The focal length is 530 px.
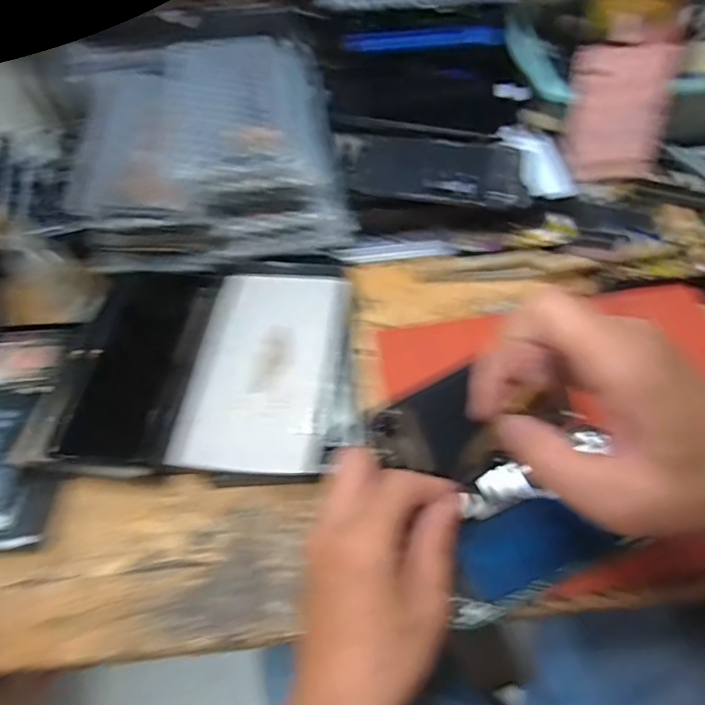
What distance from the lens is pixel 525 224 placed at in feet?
1.52

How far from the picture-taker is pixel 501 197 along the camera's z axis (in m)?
0.40

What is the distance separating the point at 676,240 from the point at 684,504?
0.999ft

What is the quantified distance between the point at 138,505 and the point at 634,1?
0.50m

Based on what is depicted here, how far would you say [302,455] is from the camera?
0.33 m

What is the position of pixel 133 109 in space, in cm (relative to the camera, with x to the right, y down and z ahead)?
(-17.6, -19.6, 42.6)

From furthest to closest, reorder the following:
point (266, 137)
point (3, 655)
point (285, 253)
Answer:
point (285, 253) > point (266, 137) > point (3, 655)

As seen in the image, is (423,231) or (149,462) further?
(423,231)

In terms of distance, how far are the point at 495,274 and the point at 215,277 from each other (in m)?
0.23

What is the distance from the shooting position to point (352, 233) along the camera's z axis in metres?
0.43

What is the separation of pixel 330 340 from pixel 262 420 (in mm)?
78

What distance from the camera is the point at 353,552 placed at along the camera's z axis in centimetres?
25.4

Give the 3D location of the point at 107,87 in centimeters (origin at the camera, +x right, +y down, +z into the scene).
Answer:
(-20.5, -22.3, 44.5)

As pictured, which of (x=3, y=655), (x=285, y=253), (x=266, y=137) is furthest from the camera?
(x=285, y=253)

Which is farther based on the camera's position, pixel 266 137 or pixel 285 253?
pixel 285 253

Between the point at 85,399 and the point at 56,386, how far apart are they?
0.03 meters

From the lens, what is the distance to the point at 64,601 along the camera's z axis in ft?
1.04

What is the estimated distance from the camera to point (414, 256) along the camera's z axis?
453 mm

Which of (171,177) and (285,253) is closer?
(171,177)

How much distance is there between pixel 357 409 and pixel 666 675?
0.31 meters

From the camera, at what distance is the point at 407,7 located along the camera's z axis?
46.5cm

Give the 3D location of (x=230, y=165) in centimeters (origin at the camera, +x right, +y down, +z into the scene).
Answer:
(-8.3, -12.7, 36.2)

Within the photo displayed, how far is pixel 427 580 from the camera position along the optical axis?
0.27 metres
